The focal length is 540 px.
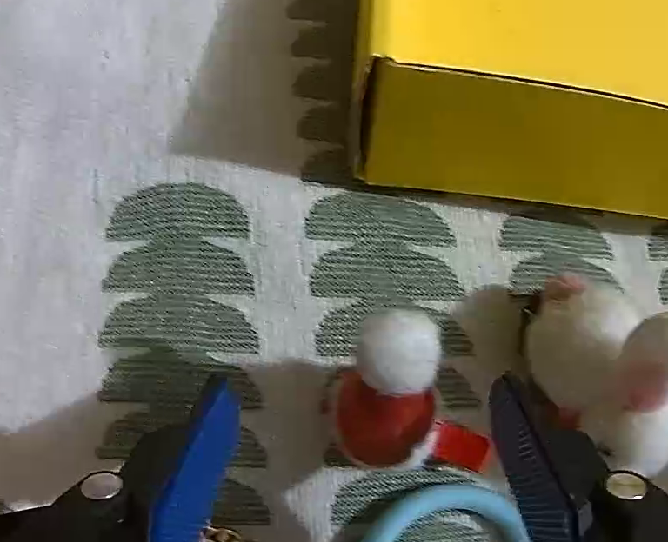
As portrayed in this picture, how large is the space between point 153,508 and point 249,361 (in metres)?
0.077

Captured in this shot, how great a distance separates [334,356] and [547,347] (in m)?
0.060

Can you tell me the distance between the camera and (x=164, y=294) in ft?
0.503

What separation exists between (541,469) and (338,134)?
12.2 cm

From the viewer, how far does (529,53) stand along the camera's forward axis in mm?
185

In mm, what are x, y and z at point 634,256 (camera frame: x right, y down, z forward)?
(111, -4, 177)

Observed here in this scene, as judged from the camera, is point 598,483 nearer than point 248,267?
Yes

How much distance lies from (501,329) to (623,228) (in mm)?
67

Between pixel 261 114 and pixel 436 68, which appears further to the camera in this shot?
pixel 261 114

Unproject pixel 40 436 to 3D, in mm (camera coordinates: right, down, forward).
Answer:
(-86, 49, 136)

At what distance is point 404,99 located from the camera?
12.4 centimetres

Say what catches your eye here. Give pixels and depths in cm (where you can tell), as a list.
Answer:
- white bunny clip (614, 369): 12.1 cm
- red santa-hat clip (385, 397)

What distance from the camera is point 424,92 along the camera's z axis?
4.73 inches

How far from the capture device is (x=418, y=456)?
0.458 feet

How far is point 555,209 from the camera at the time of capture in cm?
17.8

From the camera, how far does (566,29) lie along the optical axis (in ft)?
0.628

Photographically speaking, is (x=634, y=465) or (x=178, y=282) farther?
(x=178, y=282)

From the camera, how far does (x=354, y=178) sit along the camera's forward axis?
0.549ft
